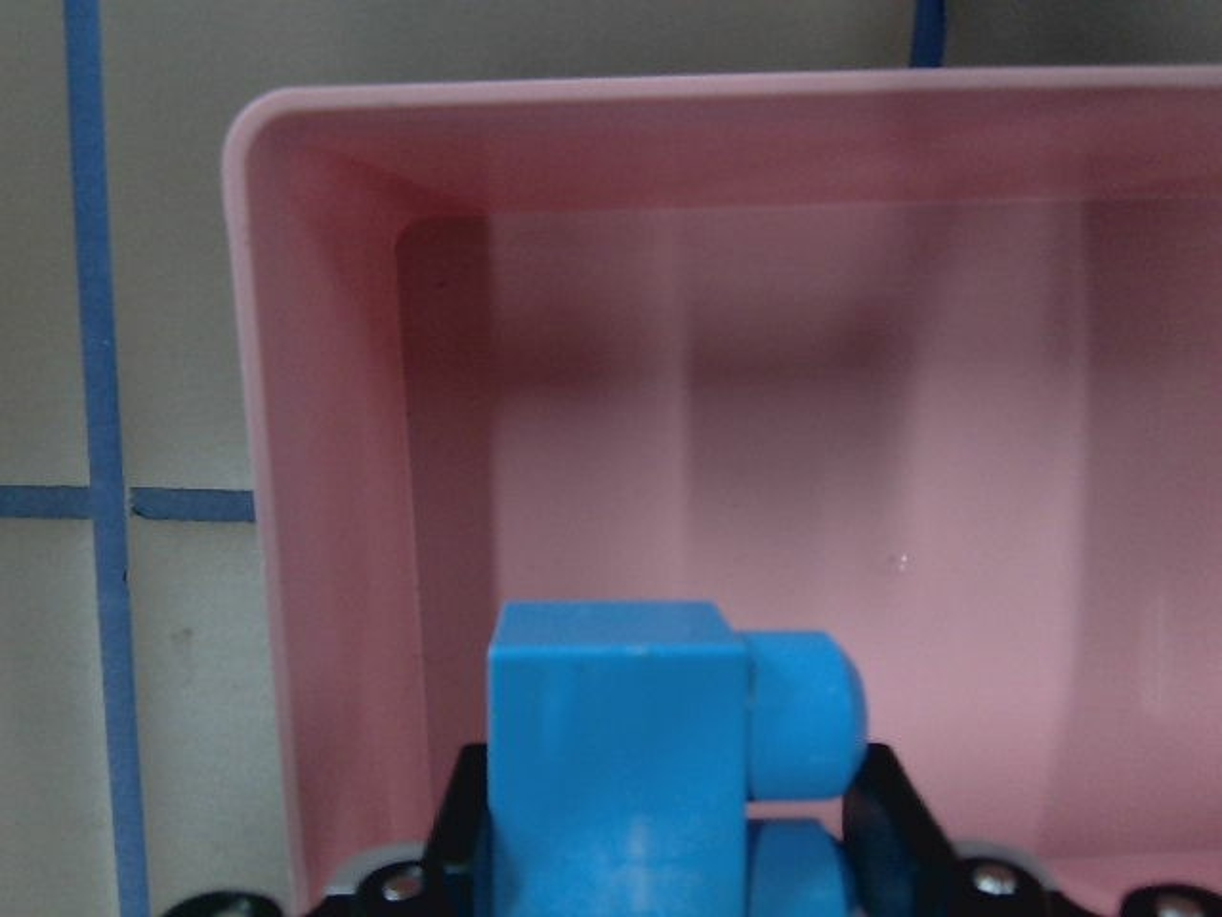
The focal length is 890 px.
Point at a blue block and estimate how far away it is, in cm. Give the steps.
Location: (617, 702)
Opposite edges: (489, 759), (745, 759)
Apparent span = 745 - 489 = 256 px
Physical span ≈ 3.7 cm
Depth = focal length * physical span / apparent span = 890 * 3.7 / 256 = 12.9 cm
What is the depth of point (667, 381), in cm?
27.5
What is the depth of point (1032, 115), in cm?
18.6
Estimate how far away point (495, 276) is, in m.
0.269
